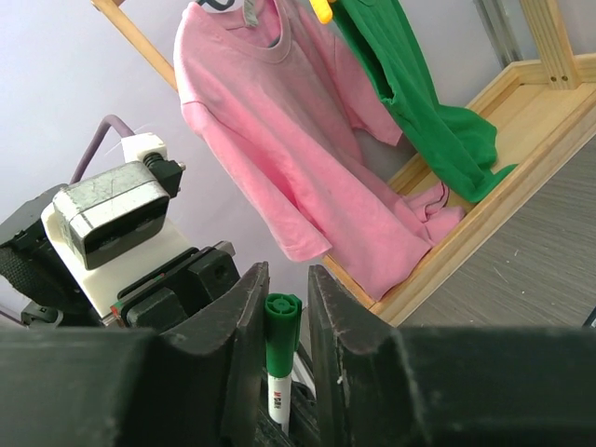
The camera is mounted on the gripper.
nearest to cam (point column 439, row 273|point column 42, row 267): point column 42, row 267
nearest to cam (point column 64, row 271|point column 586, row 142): point column 64, row 271
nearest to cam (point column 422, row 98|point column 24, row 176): point column 422, row 98
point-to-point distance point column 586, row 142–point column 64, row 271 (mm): 691
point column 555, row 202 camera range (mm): 519
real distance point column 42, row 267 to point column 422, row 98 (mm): 436
